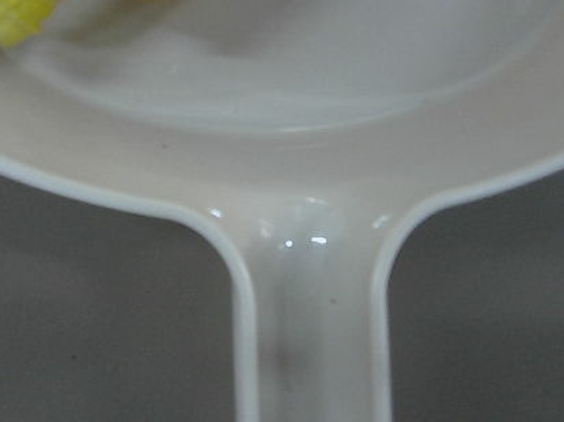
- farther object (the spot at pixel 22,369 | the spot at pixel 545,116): the spot at pixel 22,369
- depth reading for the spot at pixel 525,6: 188 mm
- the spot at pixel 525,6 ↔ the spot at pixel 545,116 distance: 54 mm
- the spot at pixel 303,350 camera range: 136 mm
